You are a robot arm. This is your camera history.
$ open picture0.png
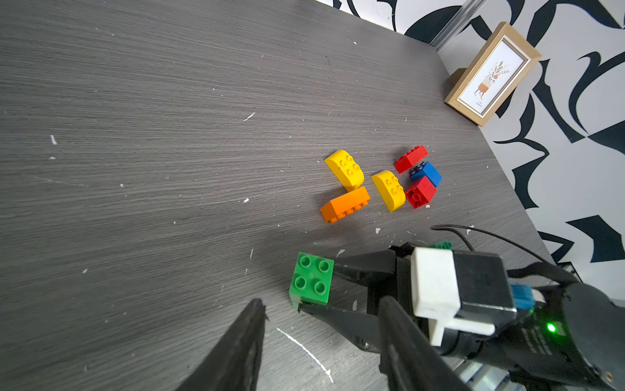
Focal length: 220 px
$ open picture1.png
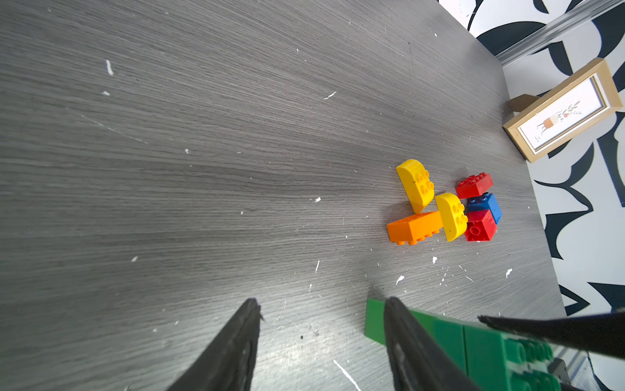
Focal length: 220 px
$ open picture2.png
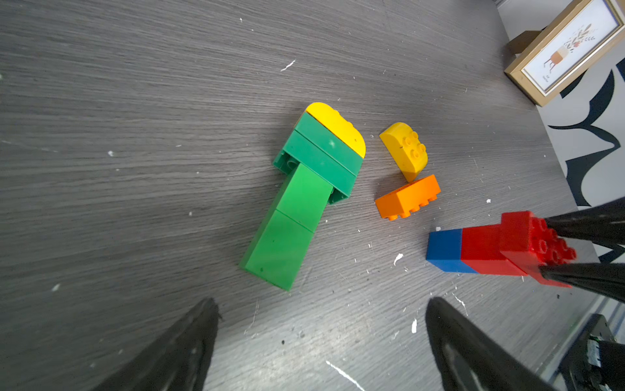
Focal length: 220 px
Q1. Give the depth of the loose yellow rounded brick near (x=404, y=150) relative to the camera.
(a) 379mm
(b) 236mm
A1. b

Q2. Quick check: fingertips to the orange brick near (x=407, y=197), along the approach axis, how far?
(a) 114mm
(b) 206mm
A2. a

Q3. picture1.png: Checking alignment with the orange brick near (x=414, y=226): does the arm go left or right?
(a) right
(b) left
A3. a

